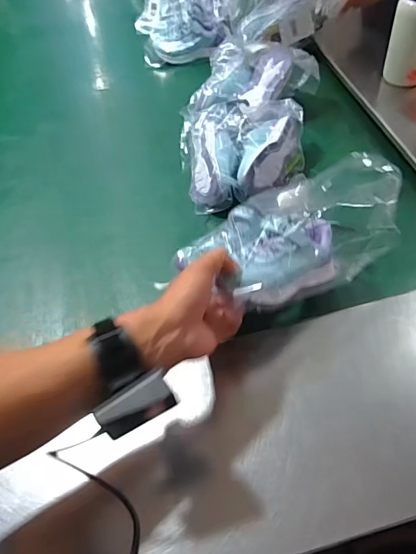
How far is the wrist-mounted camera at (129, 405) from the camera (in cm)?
34.2
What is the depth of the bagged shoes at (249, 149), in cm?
68.8
